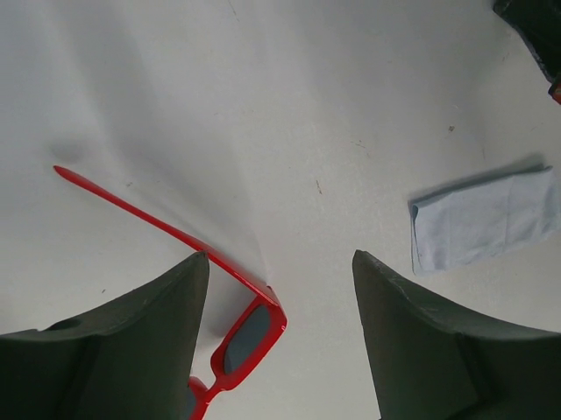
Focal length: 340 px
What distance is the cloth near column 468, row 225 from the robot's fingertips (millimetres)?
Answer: 191 millimetres
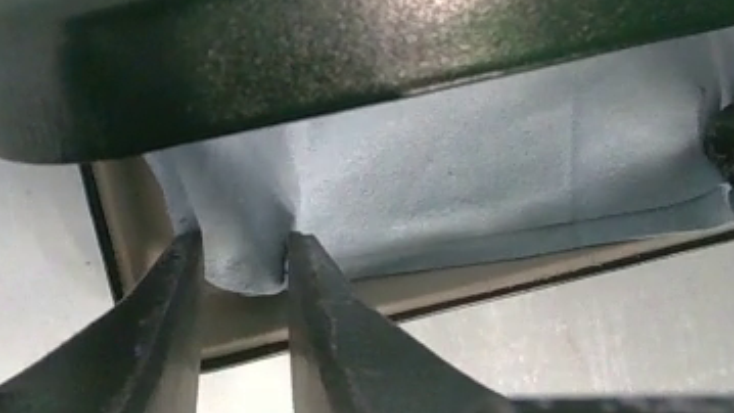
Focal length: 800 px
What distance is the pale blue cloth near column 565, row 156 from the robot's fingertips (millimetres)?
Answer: 68 millimetres
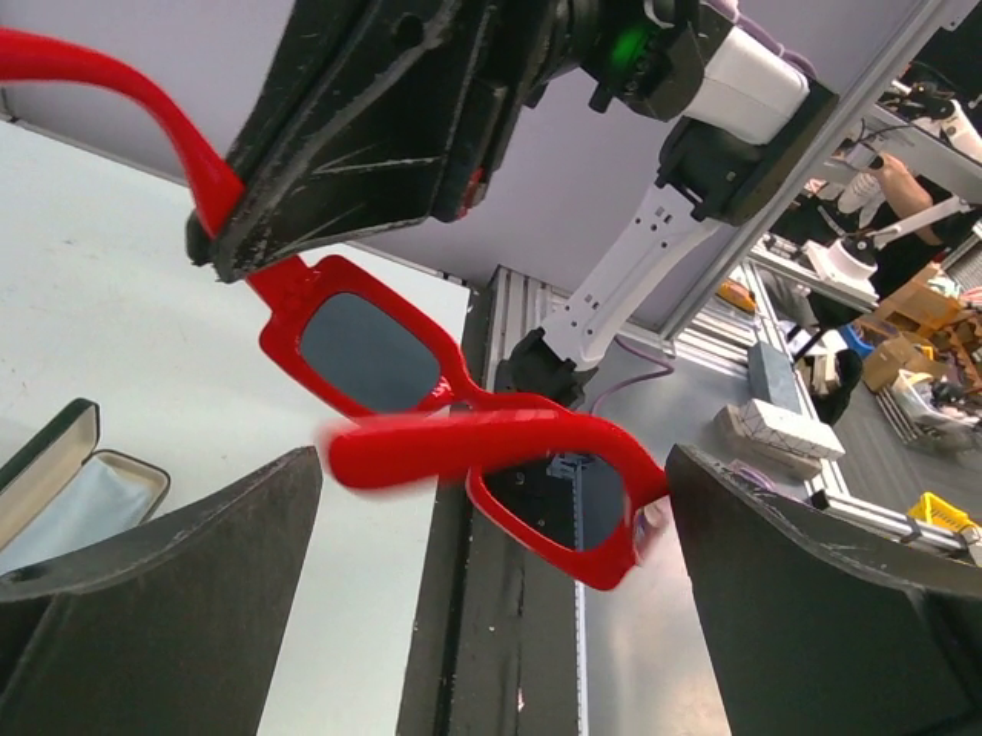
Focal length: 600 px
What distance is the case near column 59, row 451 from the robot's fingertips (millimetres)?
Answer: 444 millimetres
